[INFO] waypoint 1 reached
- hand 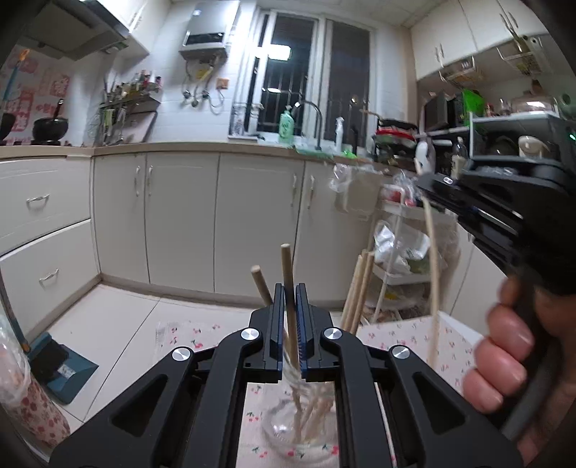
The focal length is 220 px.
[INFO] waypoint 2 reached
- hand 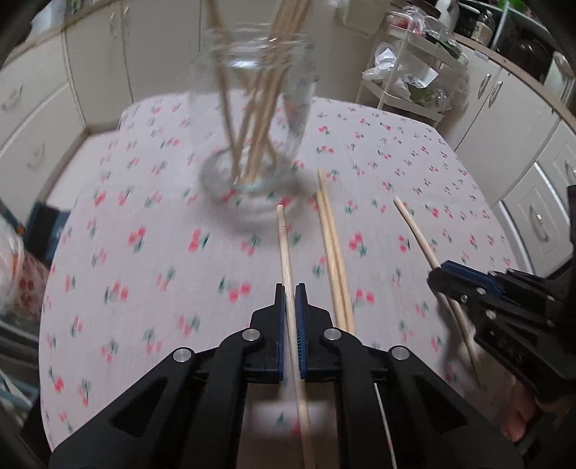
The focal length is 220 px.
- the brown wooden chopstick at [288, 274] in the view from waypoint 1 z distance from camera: 0.13 m
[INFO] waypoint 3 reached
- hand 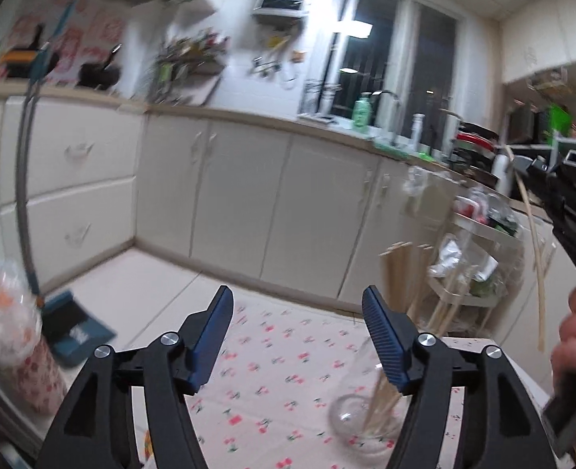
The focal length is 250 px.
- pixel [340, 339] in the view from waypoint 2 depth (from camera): 0.08 m
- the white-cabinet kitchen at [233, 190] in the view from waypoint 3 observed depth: 1.06 m
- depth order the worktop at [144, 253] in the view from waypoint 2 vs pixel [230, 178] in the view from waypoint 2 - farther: pixel [230, 178] in the view from waypoint 2
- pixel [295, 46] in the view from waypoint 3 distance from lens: 1.29 m
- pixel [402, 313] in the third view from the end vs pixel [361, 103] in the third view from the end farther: pixel [361, 103] in the third view from the end
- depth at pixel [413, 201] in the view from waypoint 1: 0.79 m
